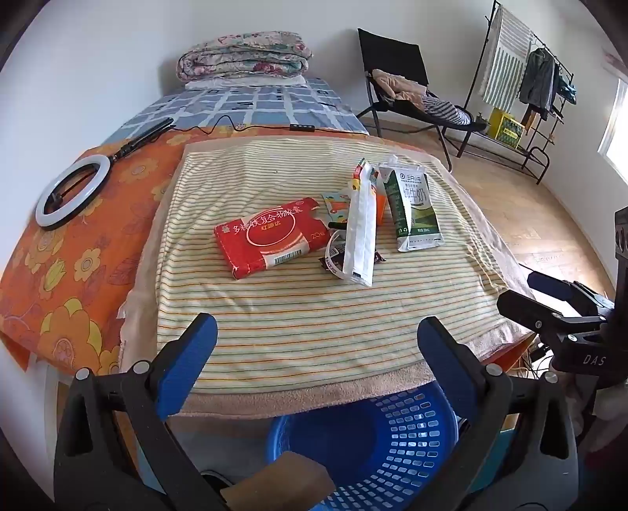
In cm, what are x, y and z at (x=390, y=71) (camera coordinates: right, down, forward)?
(51.4, -119.9, 126.6)

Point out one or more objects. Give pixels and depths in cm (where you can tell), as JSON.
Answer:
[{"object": "green milk carton", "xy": [412, 204], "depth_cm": 35.3}, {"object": "red box", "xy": [270, 236], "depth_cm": 29.3}, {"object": "ring light", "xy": [72, 190]}, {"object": "folded quilt", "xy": [243, 55], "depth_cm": 93.6}, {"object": "black chair", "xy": [394, 56], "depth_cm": 126.4}, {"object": "blue basket", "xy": [372, 445], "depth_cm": 38.3}]

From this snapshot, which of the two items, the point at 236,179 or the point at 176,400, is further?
the point at 236,179

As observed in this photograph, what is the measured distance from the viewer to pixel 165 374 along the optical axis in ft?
0.197

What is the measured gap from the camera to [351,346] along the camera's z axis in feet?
0.786

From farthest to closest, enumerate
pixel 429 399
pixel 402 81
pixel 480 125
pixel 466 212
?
pixel 402 81 > pixel 480 125 > pixel 466 212 > pixel 429 399

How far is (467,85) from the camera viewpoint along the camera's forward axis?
1.442 m

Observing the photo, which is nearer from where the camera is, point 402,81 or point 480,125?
point 480,125

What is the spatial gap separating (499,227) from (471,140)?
4.470 ft

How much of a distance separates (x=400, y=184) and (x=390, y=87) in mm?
1114

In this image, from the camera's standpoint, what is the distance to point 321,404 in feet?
0.649

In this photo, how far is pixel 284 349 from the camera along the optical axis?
228 mm

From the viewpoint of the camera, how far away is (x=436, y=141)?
1719 millimetres

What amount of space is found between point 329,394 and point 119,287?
294 millimetres

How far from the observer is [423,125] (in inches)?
69.08

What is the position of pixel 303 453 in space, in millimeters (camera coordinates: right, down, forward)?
(-23, 427, 369)

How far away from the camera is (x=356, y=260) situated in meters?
0.262

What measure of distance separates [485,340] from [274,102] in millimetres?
1033
